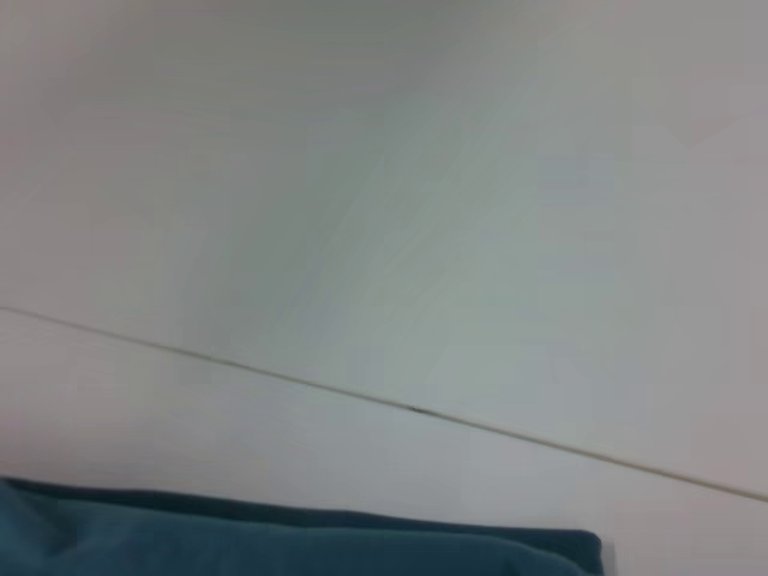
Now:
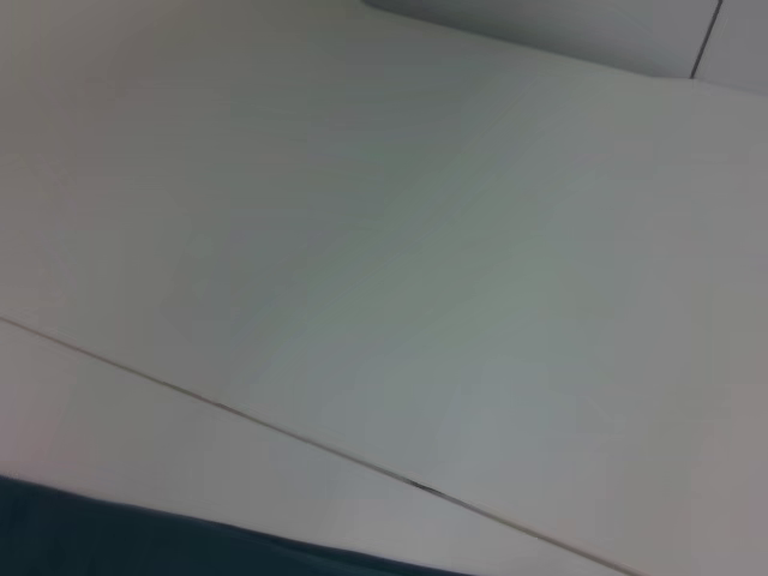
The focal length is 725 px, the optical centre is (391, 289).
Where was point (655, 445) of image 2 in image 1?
[642, 341]
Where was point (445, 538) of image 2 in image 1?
[443, 452]
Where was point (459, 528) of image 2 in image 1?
[455, 442]
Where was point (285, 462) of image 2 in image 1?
[289, 405]
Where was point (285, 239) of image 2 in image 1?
[273, 201]
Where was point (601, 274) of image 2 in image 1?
[584, 186]
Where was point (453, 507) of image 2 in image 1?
[448, 423]
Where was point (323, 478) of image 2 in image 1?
[325, 414]
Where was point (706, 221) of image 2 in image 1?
[689, 116]
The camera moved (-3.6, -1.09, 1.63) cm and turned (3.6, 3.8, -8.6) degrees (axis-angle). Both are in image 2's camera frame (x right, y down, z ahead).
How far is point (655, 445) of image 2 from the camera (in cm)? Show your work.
Match in image 1: (642, 341)
Lens distortion: small
Without the rotation = (642, 341) rotated by (-3.6, -3.8, 8.6) degrees = (577, 418)
Disparity in x = 577 - 655 = -78 px
Pixels from centre = 577 - 391 = 186 px
Depth = (focal length * move right - pixels from centre * move ahead) / disparity = (725 * (-3.6) - 186 * 1.63) / (-78) = (-2610 - 303.18) / (-78) = -2913.18 / (-78) = 37.3 cm
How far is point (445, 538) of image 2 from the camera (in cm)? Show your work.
Match in image 1: (443, 452)
Lens distortion: small
Without the rotation = (443, 452) rotated by (-3.6, -3.8, 8.6) degrees = (367, 503)
Disparity in x = 367 - 445 = -78 px
Pixels from centre = 367 - 391 = -24 px
Depth = (focal length * move right - pixels from centre * move ahead) / disparity = (725 * (-3.6) - (-24) * 1.63) / (-78) = (-2610 - (-39.12)) / (-78) = -2570.88 / (-78) = 33.0 cm
